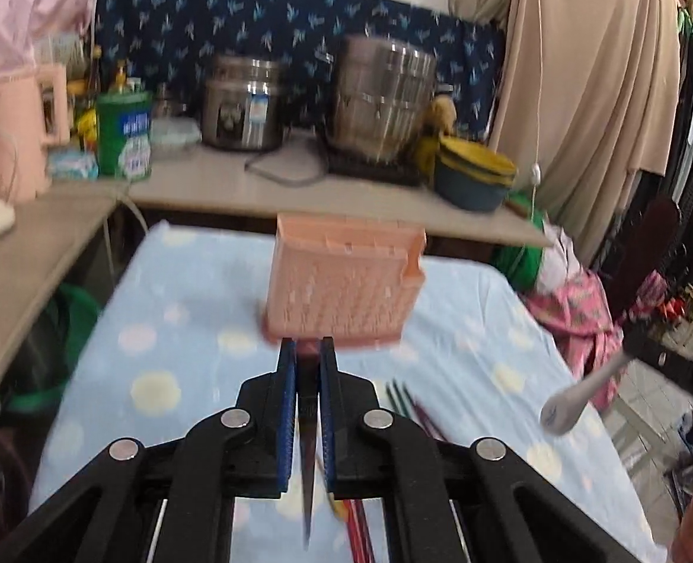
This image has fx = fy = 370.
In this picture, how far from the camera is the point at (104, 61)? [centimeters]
about 86.1cm

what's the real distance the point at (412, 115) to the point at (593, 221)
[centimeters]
about 90.2cm

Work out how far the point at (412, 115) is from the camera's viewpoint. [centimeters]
about 85.1cm

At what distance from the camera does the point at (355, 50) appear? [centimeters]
about 76.0cm

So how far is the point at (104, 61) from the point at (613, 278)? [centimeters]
about 194.9cm

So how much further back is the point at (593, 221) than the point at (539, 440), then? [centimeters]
about 80.4cm

